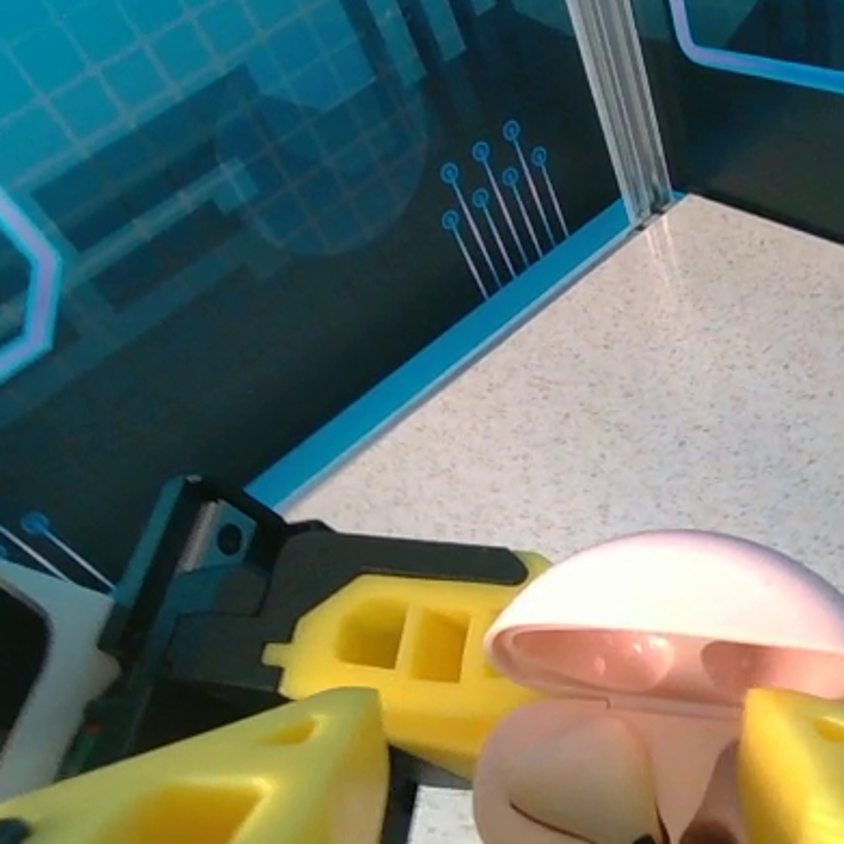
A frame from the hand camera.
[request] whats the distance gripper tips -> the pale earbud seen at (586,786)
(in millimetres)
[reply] 8 mm
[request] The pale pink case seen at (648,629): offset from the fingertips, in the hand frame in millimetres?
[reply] Right by 9 mm, up by 12 mm, forward by 3 mm
